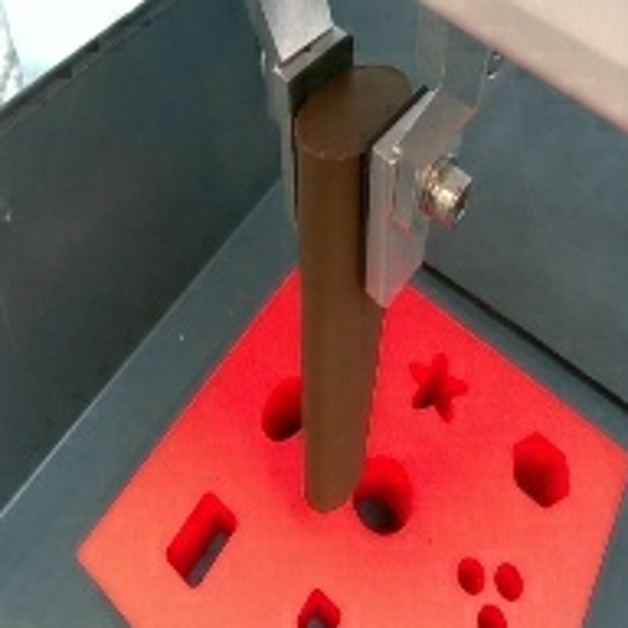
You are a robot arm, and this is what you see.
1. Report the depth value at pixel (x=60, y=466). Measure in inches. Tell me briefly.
13.5 inches or so.
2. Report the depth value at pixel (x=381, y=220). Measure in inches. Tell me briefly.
4.7 inches or so.
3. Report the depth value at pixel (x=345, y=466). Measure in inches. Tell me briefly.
8.1 inches or so.
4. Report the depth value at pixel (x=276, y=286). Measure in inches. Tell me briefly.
16.5 inches or so.
